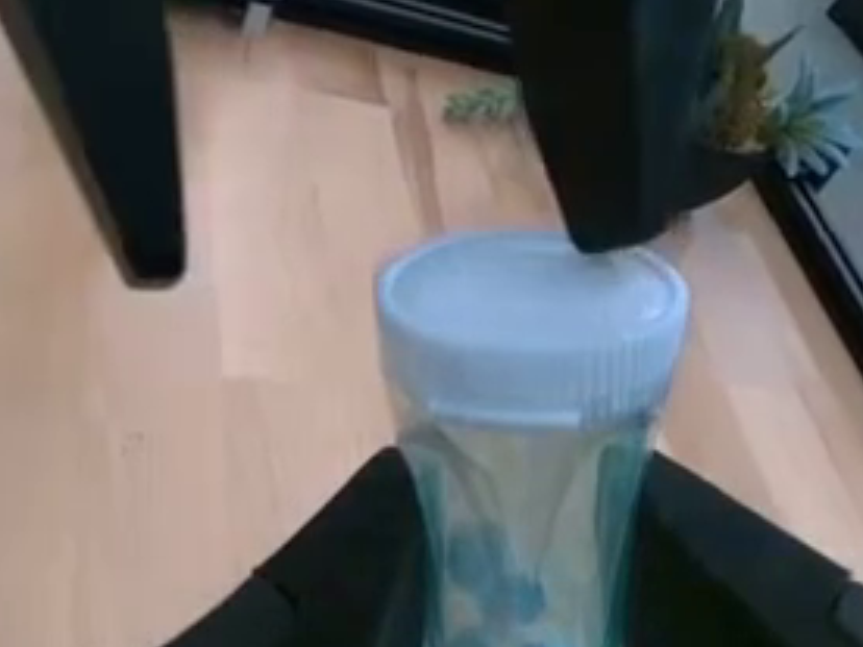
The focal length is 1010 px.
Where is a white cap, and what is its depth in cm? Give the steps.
Position in the image: (529, 326)
Edge pixels: (379, 329), (683, 329)
Size in the image = 683 - 379 = 304 px
Physical size: about 2.5 cm
Distance = focal length * physical size / size in the image = 1010 * 2.5 / 304 = 8.3 cm
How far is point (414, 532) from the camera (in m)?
0.089
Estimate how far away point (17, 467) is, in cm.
30.7
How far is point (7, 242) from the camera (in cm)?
36.4
